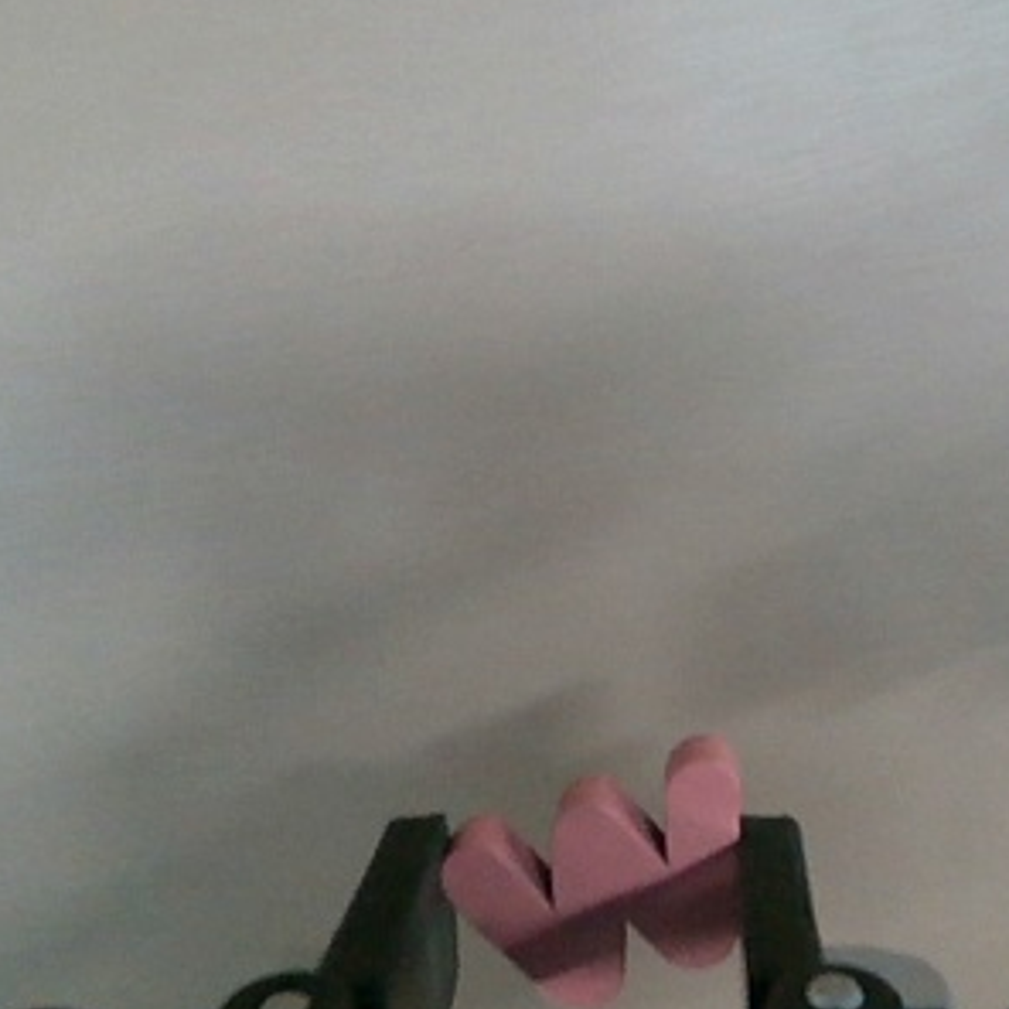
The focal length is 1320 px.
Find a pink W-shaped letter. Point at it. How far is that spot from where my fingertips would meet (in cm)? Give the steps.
Where the fingertips would meet: at (591, 881), depth ≈ 16.4 cm
Pink W-shaped letter: at (601, 891), depth ≈ 14.9 cm
Forward = object depth − fingertip depth = 14.9 − 16.4 = -1.5 cm
Right of the fingertips ≈ 0.2 cm
Down from the fingertips ≈ -0.4 cm
Total distance = √(forward² + right² + down²) = √((-1.5)² + 0.2² + (-0.4)²) = 1.6 cm
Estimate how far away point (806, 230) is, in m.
0.200
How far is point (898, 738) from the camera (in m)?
0.212
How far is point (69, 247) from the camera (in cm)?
19.7
